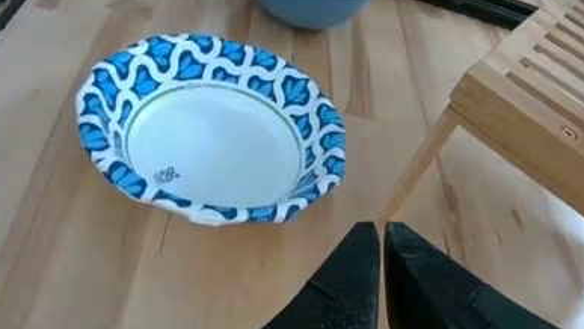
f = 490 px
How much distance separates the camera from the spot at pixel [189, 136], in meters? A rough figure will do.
0.37 meters.
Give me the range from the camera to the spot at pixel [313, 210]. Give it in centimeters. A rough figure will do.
36 centimeters.
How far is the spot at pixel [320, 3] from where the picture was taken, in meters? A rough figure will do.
0.48 meters.
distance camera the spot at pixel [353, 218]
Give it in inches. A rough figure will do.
14 inches.
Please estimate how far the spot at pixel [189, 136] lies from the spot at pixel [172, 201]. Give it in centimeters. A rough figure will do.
11 centimeters.
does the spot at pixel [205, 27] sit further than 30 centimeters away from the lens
Yes.
